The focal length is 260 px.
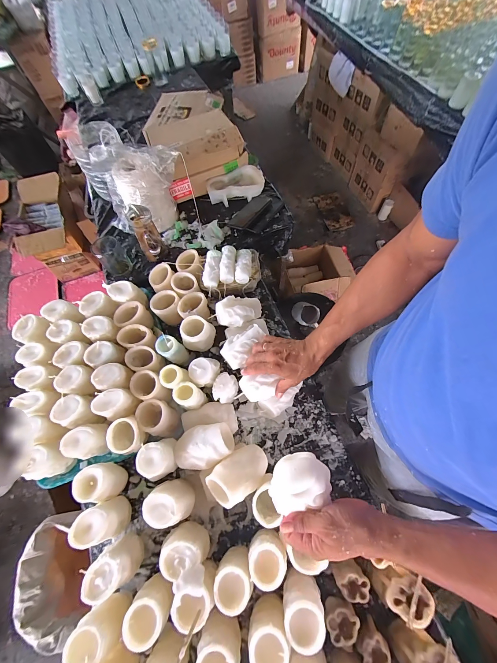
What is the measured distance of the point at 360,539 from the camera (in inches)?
12.26

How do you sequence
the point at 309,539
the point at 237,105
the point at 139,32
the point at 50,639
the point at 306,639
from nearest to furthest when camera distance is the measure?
the point at 309,539 < the point at 306,639 < the point at 50,639 < the point at 139,32 < the point at 237,105

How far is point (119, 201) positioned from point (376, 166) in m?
1.546

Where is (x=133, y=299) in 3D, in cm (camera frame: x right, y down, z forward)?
(-29.6, -8.1, 65.7)

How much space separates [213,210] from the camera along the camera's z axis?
83.6cm

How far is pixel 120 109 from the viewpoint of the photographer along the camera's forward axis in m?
1.079

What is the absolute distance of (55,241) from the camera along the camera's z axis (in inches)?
52.55

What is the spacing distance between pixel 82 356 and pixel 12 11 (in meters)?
2.526

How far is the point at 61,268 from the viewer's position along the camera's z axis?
59.20 inches

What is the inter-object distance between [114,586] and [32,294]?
5.613ft

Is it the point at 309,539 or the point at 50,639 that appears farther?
the point at 50,639

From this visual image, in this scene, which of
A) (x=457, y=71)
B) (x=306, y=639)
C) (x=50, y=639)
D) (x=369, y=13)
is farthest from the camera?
(x=369, y=13)

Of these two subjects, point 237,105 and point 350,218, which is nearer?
point 350,218

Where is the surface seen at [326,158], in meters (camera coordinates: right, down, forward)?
(0.596, -1.322, 1.947)

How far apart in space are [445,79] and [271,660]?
1877 mm

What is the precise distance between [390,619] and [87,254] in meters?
1.843

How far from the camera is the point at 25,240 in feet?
4.230

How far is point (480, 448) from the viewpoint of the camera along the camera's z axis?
22.0cm

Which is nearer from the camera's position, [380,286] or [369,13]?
[380,286]

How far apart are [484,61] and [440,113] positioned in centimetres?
21.7

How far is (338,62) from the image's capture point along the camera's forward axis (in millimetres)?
1493

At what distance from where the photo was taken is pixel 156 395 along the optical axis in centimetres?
56.6

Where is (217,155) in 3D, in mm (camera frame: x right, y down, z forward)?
(-89, -511, 742)
